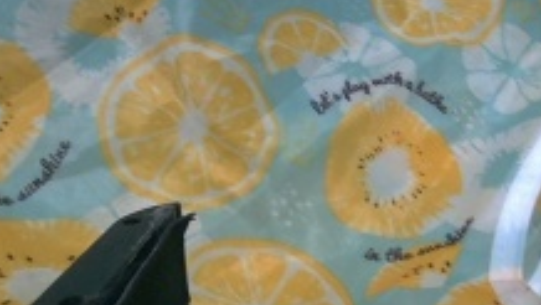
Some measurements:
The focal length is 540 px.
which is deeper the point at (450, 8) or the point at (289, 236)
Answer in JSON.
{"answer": "point at (450, 8)"}
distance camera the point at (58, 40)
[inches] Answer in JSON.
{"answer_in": 7}
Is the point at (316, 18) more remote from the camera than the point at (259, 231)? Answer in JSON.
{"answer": true}
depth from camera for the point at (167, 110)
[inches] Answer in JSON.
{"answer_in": 7}
